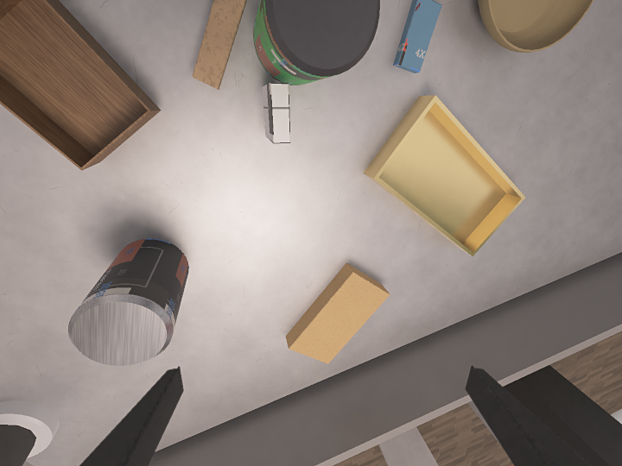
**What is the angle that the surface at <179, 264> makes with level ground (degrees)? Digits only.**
90

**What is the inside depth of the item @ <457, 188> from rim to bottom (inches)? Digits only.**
1.0

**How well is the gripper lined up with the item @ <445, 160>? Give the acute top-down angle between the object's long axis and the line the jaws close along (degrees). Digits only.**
35

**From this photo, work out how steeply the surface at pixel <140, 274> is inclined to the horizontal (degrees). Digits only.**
90

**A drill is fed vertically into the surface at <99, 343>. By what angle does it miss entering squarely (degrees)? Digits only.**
0

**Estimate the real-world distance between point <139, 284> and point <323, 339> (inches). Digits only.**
10.2

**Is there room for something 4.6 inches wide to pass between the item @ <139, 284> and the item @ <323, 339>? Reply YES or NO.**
YES

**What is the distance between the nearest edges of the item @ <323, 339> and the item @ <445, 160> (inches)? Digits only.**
4.3

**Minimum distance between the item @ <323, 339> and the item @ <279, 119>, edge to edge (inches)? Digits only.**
7.4

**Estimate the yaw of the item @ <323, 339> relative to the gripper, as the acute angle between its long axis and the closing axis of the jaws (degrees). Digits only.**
53

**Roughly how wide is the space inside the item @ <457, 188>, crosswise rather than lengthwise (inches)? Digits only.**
3.8

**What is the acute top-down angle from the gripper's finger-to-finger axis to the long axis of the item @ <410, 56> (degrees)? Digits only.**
78

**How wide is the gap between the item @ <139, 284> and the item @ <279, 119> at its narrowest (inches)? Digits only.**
6.2

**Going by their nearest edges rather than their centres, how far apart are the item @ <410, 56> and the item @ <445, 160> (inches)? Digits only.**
1.0

